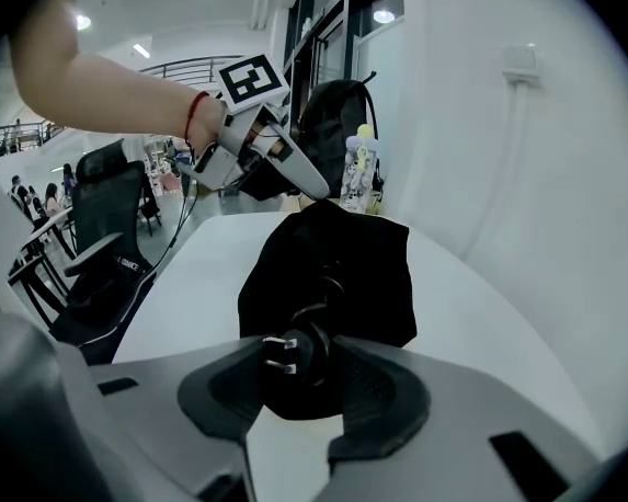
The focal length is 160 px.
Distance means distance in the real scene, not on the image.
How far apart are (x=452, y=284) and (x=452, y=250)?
0.195m

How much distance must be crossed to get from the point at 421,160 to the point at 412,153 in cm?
3.5

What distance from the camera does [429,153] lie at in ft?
1.332

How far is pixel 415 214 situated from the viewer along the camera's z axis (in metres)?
0.491

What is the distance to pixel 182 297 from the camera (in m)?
0.175

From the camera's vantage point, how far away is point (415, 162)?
0.446 metres

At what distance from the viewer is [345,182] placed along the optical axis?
0.402m

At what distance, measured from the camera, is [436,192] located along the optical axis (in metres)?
0.413

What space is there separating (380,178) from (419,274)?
0.489 m

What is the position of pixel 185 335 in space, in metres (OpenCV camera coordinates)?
(-0.134, 0.088, 0.134)

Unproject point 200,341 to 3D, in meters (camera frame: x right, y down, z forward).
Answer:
(-0.115, 0.091, 0.133)

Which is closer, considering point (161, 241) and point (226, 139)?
point (226, 139)

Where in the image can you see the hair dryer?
(308, 383)

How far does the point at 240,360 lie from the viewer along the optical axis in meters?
0.063

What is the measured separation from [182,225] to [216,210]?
2.135 feet

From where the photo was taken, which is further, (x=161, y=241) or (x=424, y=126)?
(x=161, y=241)

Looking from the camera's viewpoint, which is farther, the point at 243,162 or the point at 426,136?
the point at 426,136

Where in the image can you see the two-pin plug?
(305, 354)

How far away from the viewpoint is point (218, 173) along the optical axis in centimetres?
16.3
